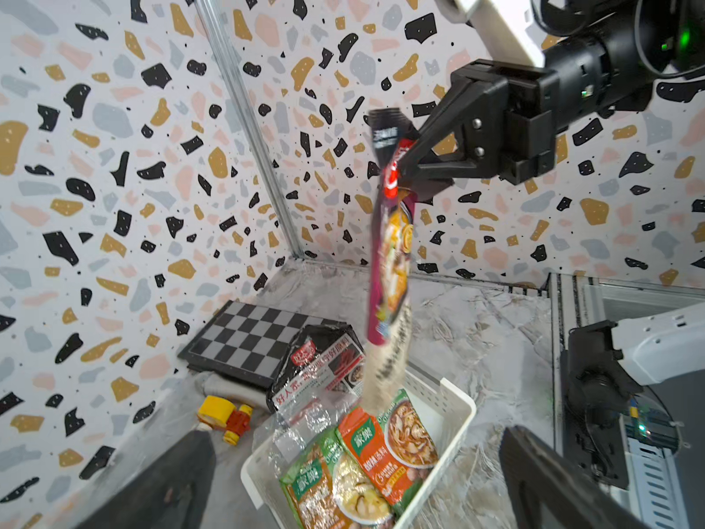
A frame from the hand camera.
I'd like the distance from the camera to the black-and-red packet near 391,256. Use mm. 241 mm
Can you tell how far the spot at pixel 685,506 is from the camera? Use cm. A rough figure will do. 35 cm
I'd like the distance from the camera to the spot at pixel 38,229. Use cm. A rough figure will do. 47 cm
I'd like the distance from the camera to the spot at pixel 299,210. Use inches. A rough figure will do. 36 in
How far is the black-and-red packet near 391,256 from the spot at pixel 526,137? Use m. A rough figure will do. 0.12 m
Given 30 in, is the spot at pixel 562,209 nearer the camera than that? yes
